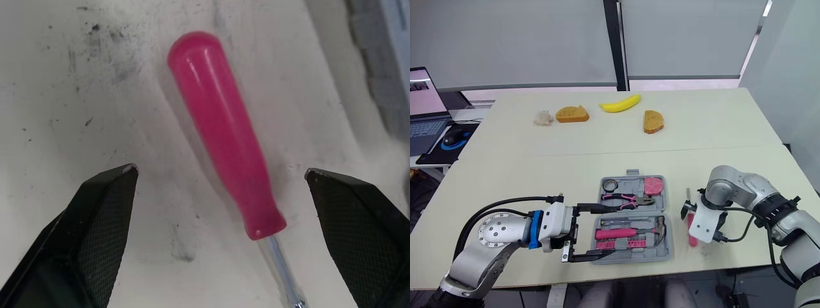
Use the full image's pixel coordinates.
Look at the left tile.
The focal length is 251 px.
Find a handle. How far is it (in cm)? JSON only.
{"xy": [224, 161], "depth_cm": 9.3}
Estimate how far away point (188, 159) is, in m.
0.108
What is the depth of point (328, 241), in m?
0.087
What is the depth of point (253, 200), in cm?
9.9
